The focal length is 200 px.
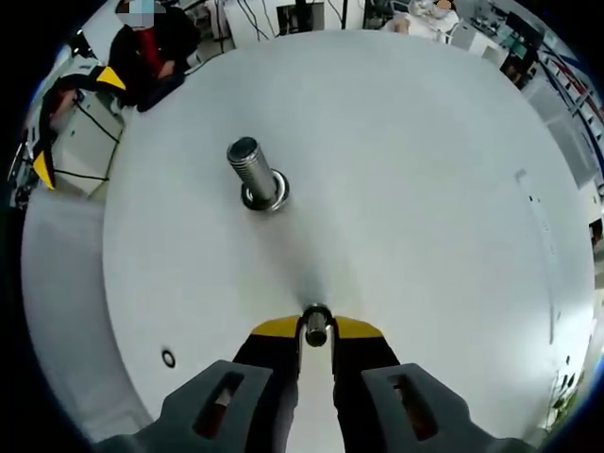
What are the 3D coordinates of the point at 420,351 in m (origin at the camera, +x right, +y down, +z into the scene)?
(0.089, 0.097, 0.121)

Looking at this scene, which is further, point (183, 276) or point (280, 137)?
point (280, 137)

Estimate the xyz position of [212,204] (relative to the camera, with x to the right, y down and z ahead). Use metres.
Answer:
(-0.086, -0.023, 0.163)

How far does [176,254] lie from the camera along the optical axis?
0.499 ft

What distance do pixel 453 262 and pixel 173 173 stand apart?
0.290m

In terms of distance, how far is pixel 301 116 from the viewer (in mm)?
185

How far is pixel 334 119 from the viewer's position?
18.2 centimetres

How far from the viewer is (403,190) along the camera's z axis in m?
0.157

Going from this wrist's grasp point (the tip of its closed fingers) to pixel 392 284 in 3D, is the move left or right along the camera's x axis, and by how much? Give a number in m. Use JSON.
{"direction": "right", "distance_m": 0.058}

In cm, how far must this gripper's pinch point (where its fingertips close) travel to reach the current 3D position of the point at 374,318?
4.4

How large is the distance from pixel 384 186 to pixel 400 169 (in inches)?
1.05

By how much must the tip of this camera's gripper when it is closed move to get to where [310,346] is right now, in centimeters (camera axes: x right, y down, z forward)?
(-0.3, 2.3, 0.3)

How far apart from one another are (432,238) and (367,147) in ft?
0.329

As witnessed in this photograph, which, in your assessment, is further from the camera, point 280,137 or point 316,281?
point 280,137

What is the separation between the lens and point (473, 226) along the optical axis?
14.5 centimetres

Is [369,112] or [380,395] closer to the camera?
[380,395]

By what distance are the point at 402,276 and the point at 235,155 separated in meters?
0.140

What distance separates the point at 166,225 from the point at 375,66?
0.346 m

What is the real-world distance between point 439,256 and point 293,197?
0.132 m

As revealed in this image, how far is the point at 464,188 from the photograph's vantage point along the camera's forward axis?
0.511ft

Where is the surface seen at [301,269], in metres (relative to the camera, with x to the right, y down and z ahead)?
(-0.006, 0.028, 0.144)

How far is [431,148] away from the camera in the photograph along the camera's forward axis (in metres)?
0.169

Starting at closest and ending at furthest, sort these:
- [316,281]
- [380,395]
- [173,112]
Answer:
[380,395] < [316,281] < [173,112]

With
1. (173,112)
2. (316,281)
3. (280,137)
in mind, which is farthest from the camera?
(173,112)

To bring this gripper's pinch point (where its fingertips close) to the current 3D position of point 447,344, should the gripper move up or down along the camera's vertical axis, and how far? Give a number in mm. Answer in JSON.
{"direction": "down", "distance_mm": 36}

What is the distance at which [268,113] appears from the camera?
19.0 centimetres

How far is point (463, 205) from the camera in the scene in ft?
0.496
